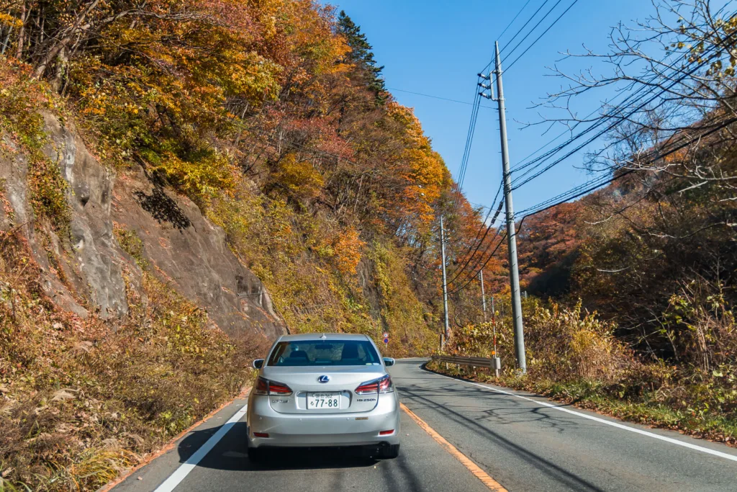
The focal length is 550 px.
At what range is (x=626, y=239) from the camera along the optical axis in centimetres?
2909

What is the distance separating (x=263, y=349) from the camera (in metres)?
17.5

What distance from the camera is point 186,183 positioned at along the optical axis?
1928 cm

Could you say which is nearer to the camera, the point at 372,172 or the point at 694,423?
the point at 694,423

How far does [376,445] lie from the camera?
19.7ft

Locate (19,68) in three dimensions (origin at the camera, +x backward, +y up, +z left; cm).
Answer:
(-1195, 387, 763)

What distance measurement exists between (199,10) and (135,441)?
11673mm

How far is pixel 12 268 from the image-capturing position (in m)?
8.52

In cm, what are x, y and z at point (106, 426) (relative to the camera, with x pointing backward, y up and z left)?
(-621, -204, 298)

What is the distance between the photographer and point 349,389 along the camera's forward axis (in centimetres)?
554

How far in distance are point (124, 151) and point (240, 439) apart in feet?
39.3

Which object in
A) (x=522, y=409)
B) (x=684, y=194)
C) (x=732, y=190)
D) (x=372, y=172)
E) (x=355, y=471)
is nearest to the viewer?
(x=355, y=471)

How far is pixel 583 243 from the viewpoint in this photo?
136 feet

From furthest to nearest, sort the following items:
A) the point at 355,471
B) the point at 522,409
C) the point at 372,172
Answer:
the point at 372,172, the point at 522,409, the point at 355,471

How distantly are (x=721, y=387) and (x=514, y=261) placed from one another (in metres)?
8.42

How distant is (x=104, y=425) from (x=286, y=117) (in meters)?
27.6

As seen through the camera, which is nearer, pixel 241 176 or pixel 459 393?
pixel 459 393

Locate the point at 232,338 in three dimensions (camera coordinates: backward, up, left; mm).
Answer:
(-15953, -2707, 3956)

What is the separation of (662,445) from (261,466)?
485cm

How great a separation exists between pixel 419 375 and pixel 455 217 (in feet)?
120

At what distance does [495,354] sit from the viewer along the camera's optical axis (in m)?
18.9

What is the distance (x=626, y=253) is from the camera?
1116 inches

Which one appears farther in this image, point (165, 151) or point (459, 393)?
point (165, 151)
